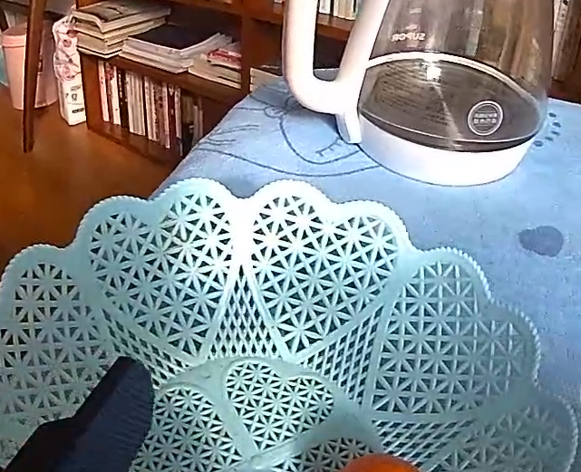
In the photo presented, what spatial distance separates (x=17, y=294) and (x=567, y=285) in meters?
0.279

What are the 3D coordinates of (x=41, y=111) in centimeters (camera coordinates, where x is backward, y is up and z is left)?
(-216.4, 50.6, 106.9)

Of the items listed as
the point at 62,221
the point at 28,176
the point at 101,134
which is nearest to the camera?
the point at 62,221

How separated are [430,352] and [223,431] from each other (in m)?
0.093

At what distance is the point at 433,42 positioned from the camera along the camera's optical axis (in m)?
0.328

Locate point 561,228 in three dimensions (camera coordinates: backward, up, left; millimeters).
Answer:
(-333, 4, -175)

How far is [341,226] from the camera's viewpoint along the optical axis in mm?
247

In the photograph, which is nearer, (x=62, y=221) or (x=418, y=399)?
(x=418, y=399)

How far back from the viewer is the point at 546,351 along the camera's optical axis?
0.258 metres

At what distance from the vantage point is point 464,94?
0.333m

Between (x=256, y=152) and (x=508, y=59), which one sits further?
(x=256, y=152)

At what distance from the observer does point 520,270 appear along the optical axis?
301 mm

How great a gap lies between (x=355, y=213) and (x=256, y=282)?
0.054 m

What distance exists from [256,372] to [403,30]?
229 millimetres

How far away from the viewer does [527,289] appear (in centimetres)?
28.9

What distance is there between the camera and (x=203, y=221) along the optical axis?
0.245m

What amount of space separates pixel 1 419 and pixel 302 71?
0.921 ft

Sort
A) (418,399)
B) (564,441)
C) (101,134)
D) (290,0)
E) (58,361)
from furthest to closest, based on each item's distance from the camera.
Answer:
(101,134) > (290,0) > (418,399) > (58,361) > (564,441)

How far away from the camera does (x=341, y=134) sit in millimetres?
411

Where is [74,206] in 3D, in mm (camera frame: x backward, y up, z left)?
(-1661, 87, 679)

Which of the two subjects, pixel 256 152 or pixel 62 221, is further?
pixel 62 221

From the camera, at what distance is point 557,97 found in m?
0.984

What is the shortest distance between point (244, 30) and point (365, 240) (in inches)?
49.54
